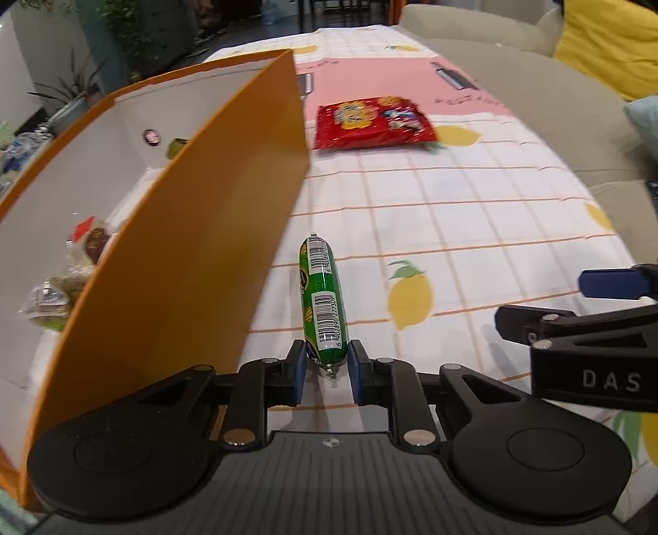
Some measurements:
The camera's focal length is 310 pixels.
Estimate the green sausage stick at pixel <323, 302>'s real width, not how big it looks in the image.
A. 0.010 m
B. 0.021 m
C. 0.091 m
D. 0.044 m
B
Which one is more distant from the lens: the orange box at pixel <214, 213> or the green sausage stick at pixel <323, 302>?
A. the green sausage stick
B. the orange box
A
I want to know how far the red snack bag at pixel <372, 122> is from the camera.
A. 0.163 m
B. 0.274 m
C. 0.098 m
B
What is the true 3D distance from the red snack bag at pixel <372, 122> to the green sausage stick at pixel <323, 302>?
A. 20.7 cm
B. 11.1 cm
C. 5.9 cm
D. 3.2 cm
A
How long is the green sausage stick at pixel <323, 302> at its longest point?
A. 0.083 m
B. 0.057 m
A
